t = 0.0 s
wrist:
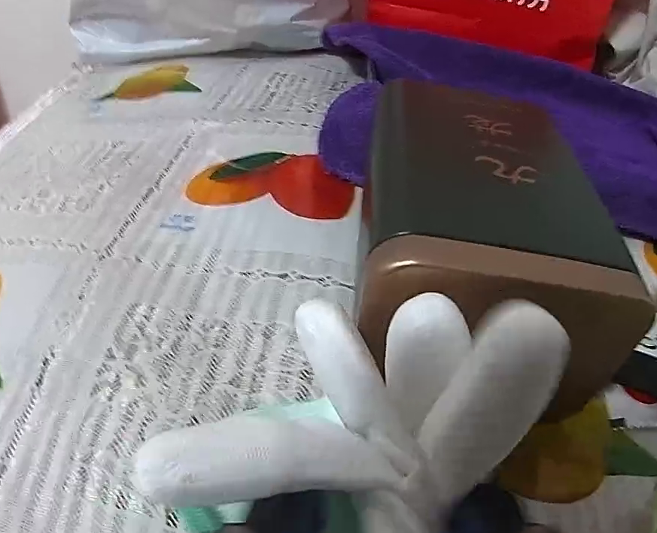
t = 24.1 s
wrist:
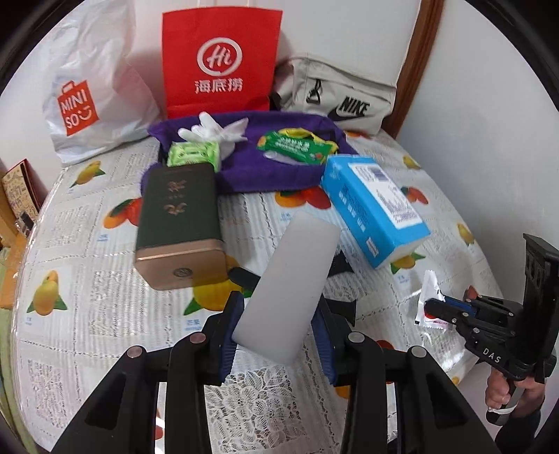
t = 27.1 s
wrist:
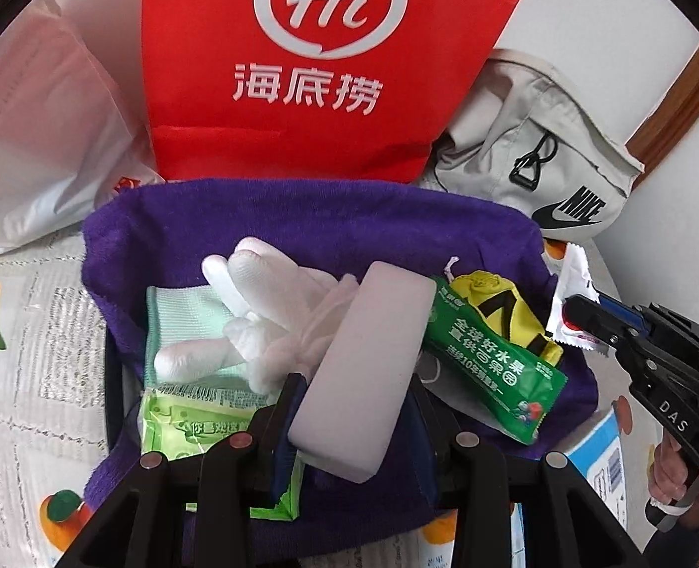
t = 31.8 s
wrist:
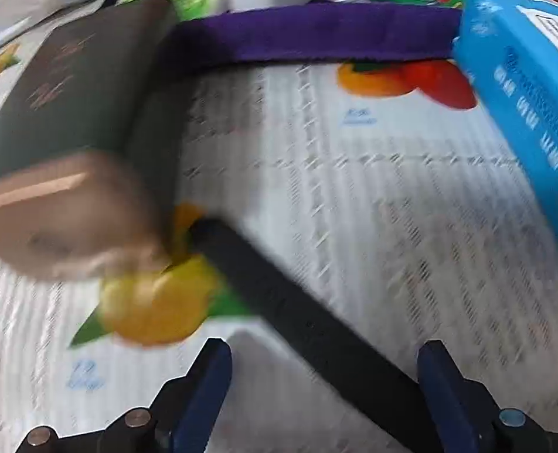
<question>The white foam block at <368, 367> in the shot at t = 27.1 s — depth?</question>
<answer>9.5 cm</answer>
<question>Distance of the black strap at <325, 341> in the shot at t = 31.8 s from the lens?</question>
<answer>11.9 cm</answer>
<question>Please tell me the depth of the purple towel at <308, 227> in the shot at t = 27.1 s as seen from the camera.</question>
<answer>21.1 cm</answer>
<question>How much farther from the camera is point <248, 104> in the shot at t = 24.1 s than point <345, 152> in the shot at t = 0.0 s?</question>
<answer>16.8 cm</answer>
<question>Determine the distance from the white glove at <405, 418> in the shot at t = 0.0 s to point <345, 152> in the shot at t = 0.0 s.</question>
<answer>15.5 cm</answer>
